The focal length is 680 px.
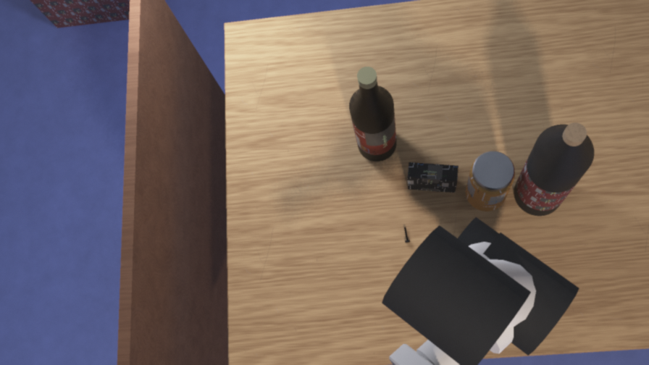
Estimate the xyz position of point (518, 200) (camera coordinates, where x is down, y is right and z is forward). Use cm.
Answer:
(3.2, 35.3, 124.1)

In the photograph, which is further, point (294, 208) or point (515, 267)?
point (294, 208)

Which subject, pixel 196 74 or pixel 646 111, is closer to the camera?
pixel 646 111

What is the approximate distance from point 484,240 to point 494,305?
14.06 inches

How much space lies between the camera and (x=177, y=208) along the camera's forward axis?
52.79 inches

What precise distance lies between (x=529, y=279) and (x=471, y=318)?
17.9cm

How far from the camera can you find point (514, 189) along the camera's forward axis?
1.26 meters

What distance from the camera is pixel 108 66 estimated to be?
7.746ft

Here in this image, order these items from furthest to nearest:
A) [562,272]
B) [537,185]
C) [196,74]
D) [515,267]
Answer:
[196,74], [562,272], [537,185], [515,267]

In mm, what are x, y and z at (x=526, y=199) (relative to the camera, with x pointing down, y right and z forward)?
(30, 355, 1193)

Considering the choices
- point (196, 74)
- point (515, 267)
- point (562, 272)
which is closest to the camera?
point (515, 267)

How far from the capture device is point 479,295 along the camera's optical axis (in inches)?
27.04

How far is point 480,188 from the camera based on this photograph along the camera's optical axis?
1.15 metres

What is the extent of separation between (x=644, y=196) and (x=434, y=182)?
38.1 cm

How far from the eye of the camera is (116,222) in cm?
218.7

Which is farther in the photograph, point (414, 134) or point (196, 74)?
point (196, 74)

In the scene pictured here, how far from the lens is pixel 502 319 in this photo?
0.68 m

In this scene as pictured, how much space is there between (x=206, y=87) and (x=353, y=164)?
503mm

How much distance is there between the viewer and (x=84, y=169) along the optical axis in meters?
2.26

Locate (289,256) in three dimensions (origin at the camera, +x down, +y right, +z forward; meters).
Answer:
(0.140, -0.066, 1.284)

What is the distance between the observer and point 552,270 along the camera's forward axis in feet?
2.82

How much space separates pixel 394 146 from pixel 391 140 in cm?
5.3

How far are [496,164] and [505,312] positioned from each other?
50.2 centimetres
